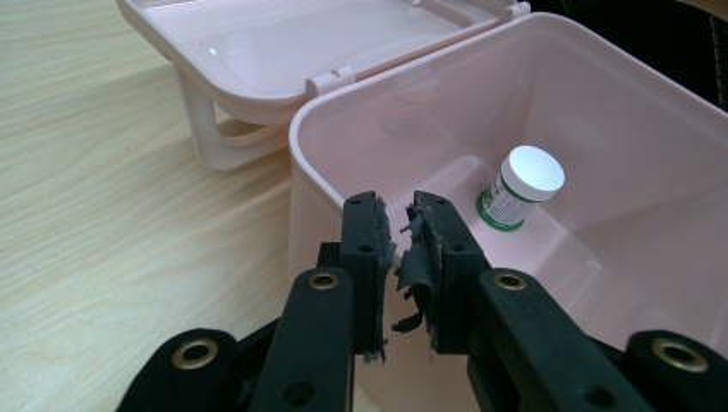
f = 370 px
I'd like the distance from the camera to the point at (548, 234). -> It's about 11.6 inches away.
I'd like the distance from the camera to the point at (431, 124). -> It's about 9.2 inches away.
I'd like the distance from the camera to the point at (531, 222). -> It's about 11.8 inches away.
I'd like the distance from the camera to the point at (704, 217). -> It's about 8.9 inches away.
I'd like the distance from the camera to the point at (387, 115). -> It's about 7.3 inches away.
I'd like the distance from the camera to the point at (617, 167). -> It's about 9.9 inches away.
